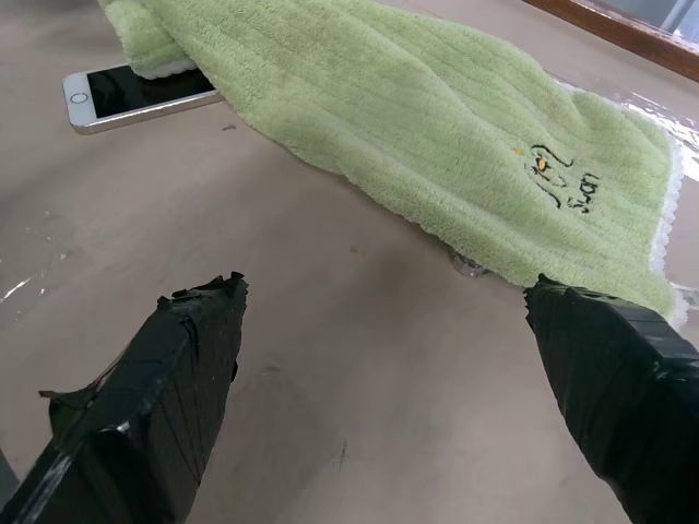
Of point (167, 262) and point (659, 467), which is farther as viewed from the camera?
point (167, 262)

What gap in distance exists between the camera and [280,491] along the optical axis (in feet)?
0.482

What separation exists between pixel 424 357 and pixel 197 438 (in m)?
0.121

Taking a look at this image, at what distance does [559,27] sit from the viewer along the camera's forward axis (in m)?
0.320

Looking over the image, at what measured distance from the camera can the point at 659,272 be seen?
7.71 inches

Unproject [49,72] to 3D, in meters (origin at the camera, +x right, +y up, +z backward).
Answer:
(-0.190, 0.123, -0.276)

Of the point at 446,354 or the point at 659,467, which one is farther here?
the point at 446,354

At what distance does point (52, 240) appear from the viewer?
205 millimetres

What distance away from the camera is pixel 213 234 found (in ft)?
0.691

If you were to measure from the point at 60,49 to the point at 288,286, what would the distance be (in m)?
0.247

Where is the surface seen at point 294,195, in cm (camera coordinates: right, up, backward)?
(-2.6, 3.5, -22.5)

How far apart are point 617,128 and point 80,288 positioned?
0.939ft

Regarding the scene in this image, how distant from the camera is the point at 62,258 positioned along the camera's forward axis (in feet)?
0.656

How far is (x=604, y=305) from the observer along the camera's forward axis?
76mm

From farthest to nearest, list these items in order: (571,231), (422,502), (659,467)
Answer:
1. (571,231)
2. (422,502)
3. (659,467)

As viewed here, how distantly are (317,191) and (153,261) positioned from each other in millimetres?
87

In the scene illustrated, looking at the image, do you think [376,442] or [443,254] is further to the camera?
[443,254]

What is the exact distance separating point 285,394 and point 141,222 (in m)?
0.116

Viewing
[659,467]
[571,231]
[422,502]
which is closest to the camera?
[659,467]

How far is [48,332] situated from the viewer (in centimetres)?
18.0

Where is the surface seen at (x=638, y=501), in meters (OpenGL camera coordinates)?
(0.045, -0.036, -0.065)

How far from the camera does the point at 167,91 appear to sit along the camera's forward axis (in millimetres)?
265

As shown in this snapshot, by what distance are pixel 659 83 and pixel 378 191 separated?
224mm
